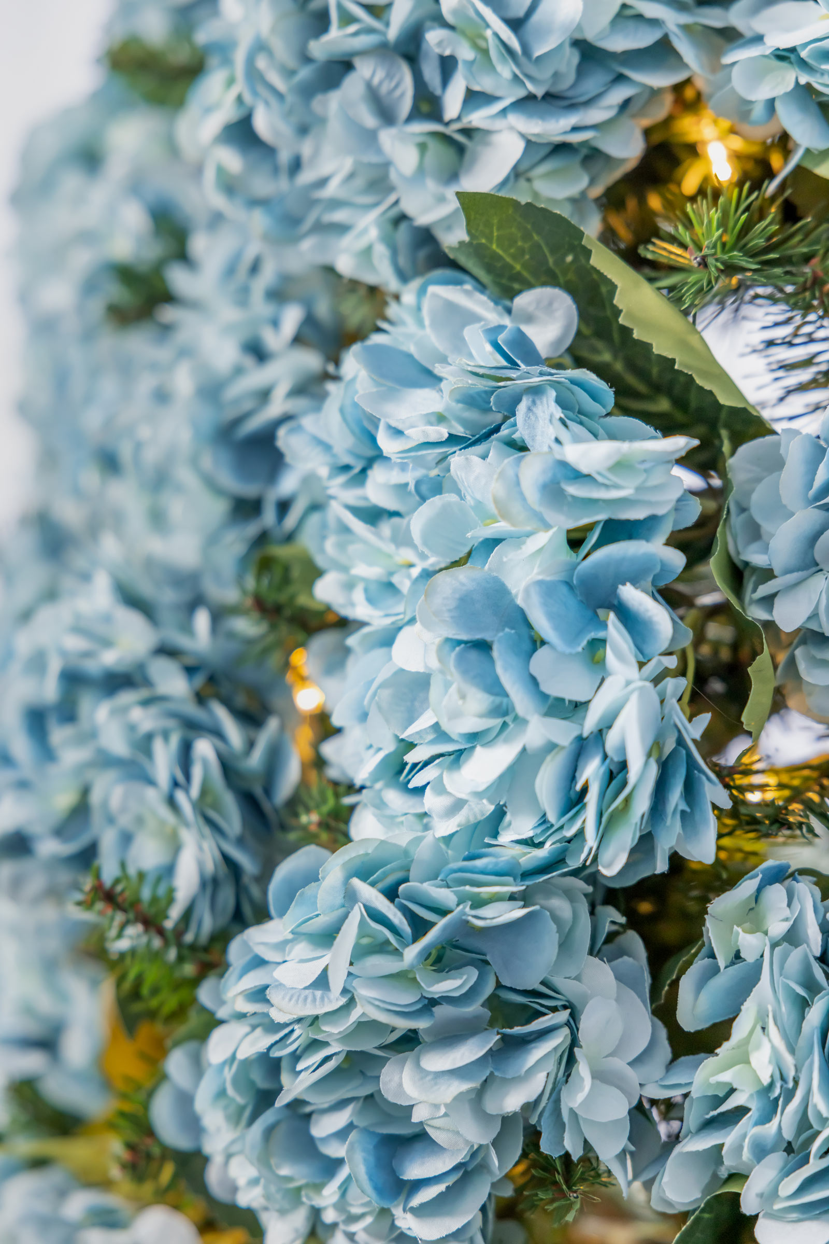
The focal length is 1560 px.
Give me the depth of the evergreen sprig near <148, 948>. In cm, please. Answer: The depth is 54.5 centimetres.
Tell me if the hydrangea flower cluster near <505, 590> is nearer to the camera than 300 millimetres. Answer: No
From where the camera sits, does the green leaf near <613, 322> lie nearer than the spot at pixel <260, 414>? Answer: Yes
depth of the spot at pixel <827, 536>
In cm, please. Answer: Its depth is about 41.1 centimetres.
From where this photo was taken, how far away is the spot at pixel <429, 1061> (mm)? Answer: 410 millimetres, roughly.
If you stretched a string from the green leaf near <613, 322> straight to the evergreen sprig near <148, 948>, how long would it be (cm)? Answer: Around 26.6 centimetres.
